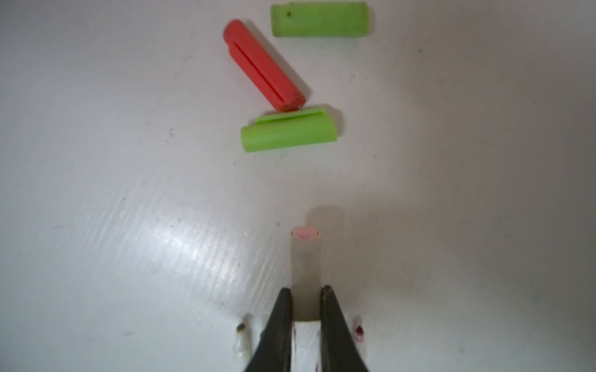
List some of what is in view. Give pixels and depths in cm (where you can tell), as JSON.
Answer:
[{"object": "pen", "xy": [306, 261]}, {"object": "red cap", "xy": [262, 64], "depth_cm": 8.6}]

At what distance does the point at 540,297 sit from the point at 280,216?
0.154 m

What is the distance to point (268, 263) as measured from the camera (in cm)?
10.4

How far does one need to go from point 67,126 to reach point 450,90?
0.180 metres

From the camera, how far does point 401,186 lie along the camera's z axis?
10.7cm

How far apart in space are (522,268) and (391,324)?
0.080 meters

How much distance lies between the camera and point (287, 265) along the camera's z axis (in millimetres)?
105

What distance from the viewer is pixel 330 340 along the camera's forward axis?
0.217 feet

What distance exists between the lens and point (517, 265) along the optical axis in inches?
4.58

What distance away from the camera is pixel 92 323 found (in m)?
0.098

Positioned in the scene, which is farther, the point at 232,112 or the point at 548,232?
the point at 548,232

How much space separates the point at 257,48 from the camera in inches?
3.37

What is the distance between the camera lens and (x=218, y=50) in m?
0.094

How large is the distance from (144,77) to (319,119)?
79 millimetres

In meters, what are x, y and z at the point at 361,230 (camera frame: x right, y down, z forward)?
(0.031, 0.023, 0.107)

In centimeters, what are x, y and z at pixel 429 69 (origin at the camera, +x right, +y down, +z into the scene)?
(6.4, -5.3, 10.5)
